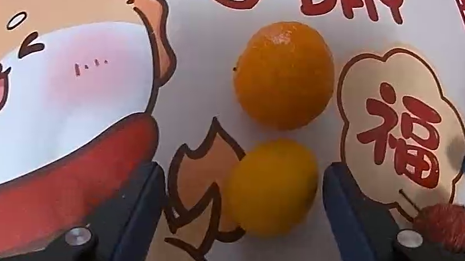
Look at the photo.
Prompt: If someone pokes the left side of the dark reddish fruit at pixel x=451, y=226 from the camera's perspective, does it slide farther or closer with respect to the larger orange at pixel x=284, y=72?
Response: farther

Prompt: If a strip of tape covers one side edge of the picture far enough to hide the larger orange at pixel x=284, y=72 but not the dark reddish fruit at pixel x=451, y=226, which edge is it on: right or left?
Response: left

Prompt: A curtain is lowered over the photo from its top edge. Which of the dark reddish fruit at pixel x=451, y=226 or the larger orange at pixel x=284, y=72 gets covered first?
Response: the larger orange

